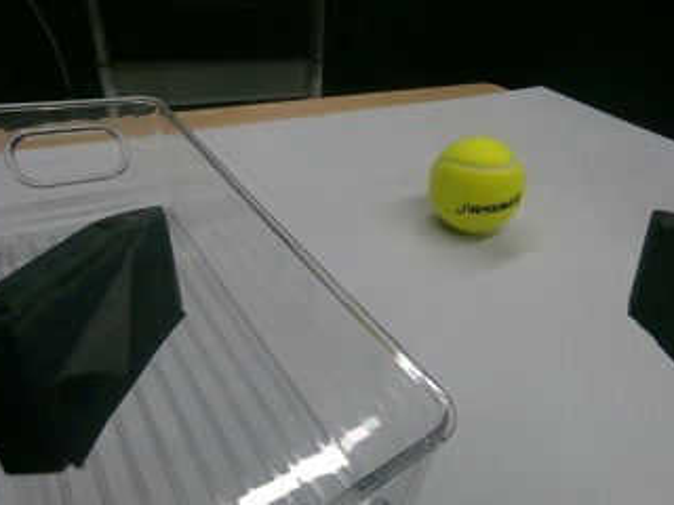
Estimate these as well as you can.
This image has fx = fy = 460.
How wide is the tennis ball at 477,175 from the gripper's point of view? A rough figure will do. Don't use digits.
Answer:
Six centimetres.
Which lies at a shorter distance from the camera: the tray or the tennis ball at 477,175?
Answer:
The tray.
